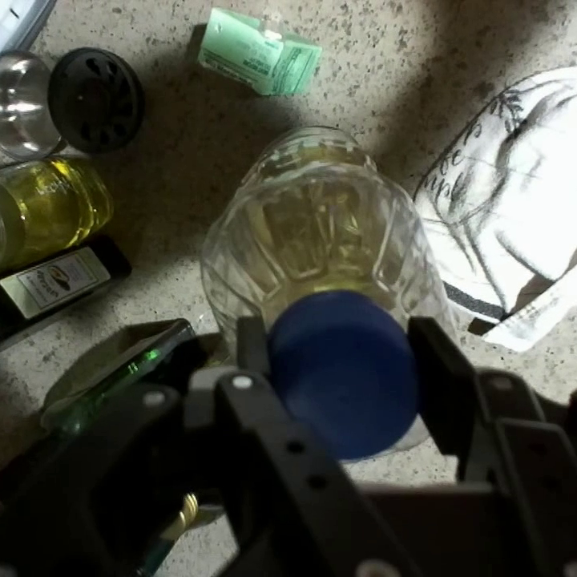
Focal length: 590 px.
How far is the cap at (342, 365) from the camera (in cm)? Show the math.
Real span ≈ 4.5 cm
Edges: (287, 310), (408, 431)
Span in pixels = √((408 - 287)² + (431 - 310)²) = 171 px
Distance from the camera = focal length × real span / span in pixels = 590 × 4.5 / 171 = 15.5 cm
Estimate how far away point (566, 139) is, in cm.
42.3
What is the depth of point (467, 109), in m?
0.483
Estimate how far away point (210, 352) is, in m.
0.639
